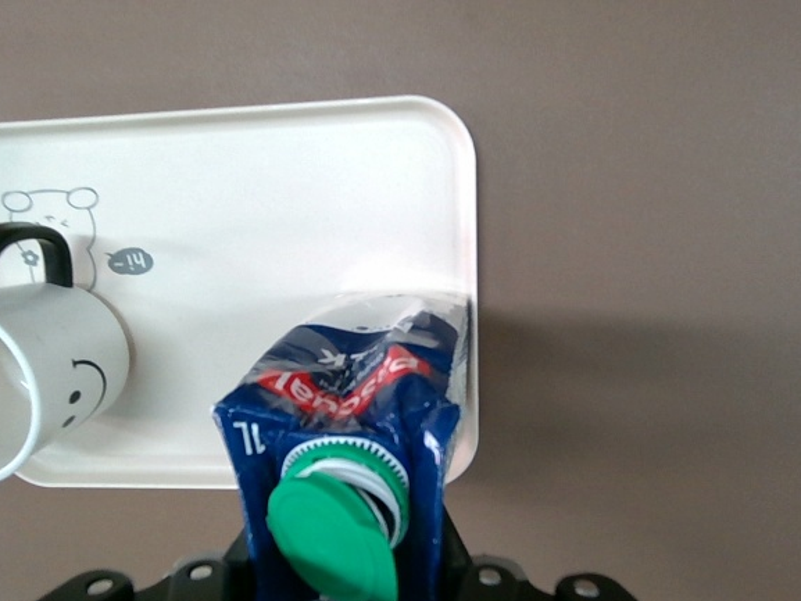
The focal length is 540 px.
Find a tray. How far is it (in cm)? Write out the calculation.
Location: (215, 222)
Edge pixels: (203, 111), (228, 488)
Size in the image = √((228 − 203)² + (488 − 111)²) = 378 px
Physical size ≈ 22.3 cm
Distance = focal length × physical size / size in the image = 540 × 22.3 / 378 = 31.9 cm
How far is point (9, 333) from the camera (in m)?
0.240
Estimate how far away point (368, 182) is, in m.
0.294
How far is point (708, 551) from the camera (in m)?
0.327
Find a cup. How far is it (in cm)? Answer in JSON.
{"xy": [36, 353], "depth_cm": 24.9}
